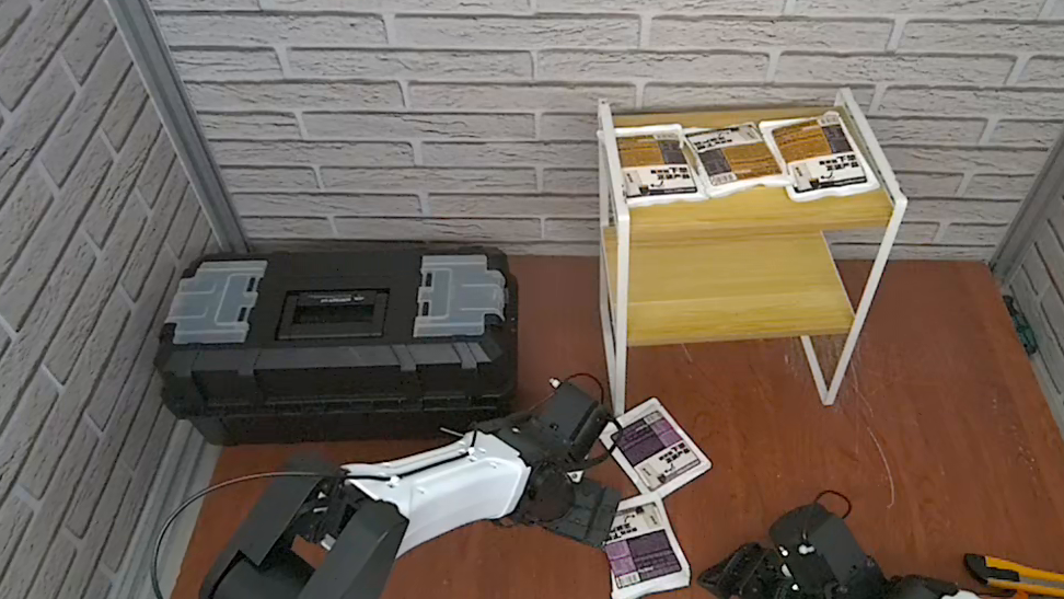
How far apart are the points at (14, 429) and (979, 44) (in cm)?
115.5
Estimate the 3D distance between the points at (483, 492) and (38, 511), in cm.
50.4
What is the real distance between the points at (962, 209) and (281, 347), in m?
0.984
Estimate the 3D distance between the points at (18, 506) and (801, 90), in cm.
100.8
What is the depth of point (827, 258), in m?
1.019
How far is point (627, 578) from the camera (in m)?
0.901
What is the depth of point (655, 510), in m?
0.959
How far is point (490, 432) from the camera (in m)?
0.695
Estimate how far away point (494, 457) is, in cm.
65.5
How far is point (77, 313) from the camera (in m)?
0.858
